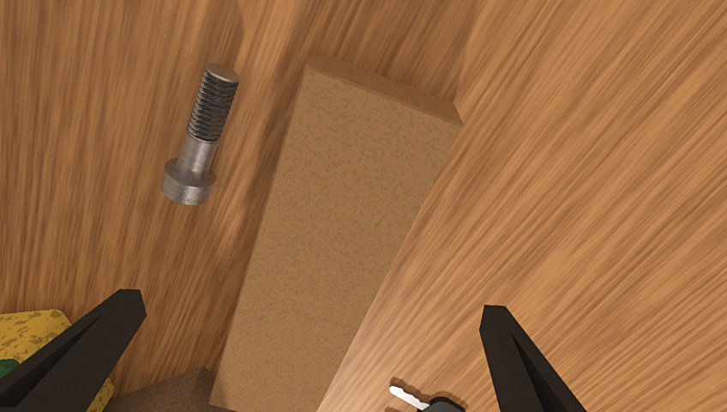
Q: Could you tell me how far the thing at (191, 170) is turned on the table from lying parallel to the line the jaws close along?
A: 65°
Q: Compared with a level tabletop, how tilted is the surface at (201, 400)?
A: 90°
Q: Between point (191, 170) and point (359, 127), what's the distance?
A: 65 millimeters
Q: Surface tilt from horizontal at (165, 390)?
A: 90°
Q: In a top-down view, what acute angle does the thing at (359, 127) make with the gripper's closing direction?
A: 72°
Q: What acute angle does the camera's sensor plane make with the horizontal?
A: 31°
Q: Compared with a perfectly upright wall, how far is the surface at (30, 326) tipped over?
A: 0°
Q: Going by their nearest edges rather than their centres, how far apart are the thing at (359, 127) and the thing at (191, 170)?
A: 21 millimeters
